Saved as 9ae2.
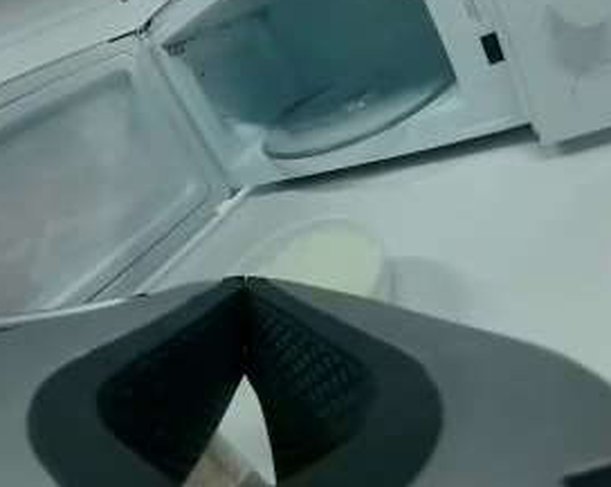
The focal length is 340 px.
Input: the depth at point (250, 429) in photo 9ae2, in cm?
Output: Maybe 18.3 centimeters.
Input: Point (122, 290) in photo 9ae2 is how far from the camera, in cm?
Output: The depth is 32.6 centimeters.
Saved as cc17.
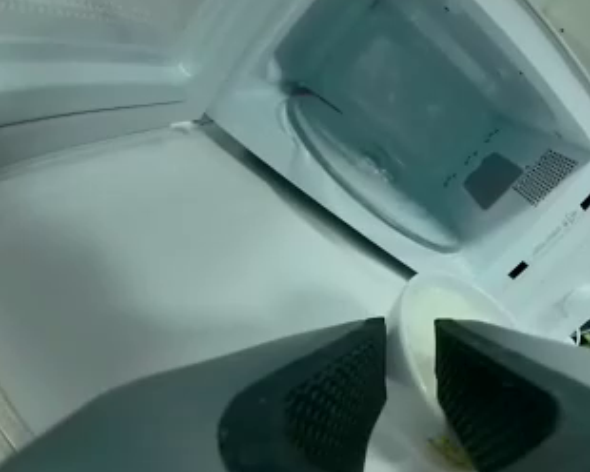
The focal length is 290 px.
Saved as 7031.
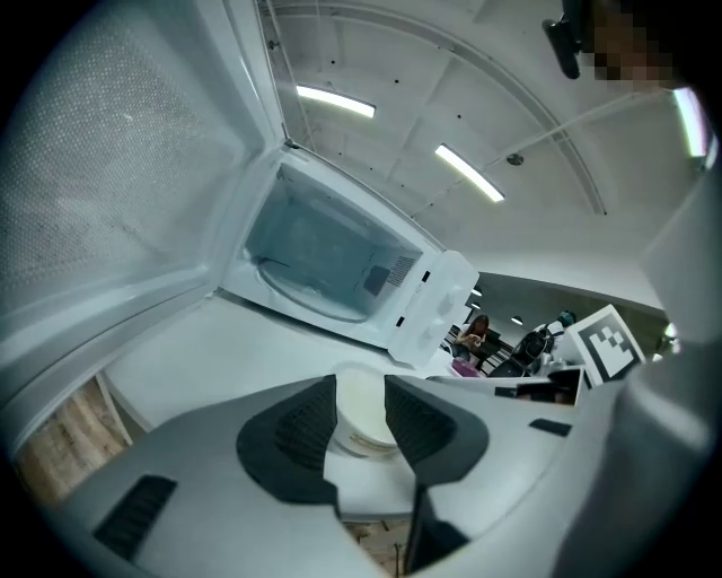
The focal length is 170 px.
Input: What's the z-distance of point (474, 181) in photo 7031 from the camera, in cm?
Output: 198.7 centimeters or so.
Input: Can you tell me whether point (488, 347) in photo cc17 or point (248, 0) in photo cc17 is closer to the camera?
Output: Point (488, 347) in photo cc17 is in front.
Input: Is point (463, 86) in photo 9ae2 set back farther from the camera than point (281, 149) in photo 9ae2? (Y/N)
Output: N
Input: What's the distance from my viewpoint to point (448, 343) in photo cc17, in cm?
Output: Estimated at 9.4 centimeters.
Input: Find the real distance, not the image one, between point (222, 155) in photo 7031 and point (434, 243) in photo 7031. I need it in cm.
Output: About 33.6 centimeters apart.
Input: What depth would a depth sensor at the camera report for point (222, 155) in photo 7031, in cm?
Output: Close to 10.2 centimeters.
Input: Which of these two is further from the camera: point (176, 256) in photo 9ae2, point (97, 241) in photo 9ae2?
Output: Point (176, 256) in photo 9ae2 is further.
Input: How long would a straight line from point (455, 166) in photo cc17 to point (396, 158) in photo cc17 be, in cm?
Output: I'd say 10.5 centimeters.
